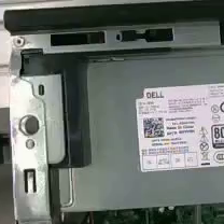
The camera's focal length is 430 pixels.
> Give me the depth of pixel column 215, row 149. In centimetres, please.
about 21.7 cm
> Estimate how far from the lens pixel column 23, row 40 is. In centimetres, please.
about 21.6 cm
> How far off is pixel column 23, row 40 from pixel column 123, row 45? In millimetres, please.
about 50 mm
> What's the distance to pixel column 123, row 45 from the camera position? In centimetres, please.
about 21.3 cm
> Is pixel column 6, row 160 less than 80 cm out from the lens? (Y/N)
Y
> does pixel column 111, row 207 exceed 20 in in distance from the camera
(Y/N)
N
